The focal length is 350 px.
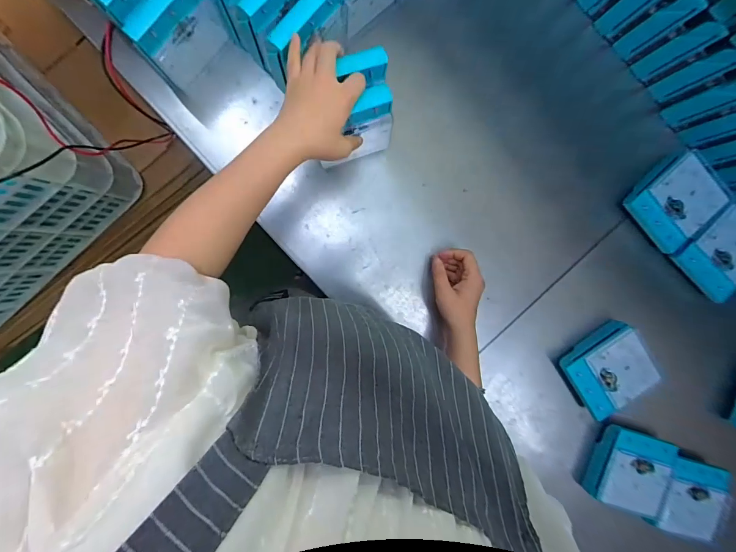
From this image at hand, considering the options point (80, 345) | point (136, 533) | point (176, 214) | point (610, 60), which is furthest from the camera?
point (610, 60)

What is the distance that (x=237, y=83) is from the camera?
46.3cm

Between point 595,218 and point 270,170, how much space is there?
483mm

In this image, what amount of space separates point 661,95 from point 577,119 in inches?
4.11

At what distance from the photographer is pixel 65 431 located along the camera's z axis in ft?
0.488

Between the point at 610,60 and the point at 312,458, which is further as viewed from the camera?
the point at 610,60

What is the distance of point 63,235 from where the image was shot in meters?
0.612

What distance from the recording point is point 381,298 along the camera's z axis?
19.90 inches

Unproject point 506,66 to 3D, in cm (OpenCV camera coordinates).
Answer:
(22.2, -33.7, 56.3)

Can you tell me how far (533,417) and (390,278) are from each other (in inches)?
12.25

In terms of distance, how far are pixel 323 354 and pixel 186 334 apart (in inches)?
3.44

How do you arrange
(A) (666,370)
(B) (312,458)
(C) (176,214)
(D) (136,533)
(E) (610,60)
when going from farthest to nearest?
(A) (666,370), (E) (610,60), (C) (176,214), (B) (312,458), (D) (136,533)

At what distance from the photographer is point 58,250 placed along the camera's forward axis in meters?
0.626

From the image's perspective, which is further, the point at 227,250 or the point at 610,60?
the point at 610,60

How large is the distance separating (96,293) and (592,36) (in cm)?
69.1

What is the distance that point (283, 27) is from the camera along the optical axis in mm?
365

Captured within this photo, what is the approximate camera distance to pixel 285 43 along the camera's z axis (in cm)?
36.3

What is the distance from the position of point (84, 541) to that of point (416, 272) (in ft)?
1.433

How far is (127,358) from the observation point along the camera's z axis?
19.2 cm

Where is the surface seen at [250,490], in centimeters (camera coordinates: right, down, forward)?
(-5.2, 9.4, 15.2)

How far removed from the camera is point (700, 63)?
1.489 ft

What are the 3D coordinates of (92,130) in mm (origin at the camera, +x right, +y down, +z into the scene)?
(-535, -283, 658)

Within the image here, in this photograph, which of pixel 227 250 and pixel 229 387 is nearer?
pixel 229 387
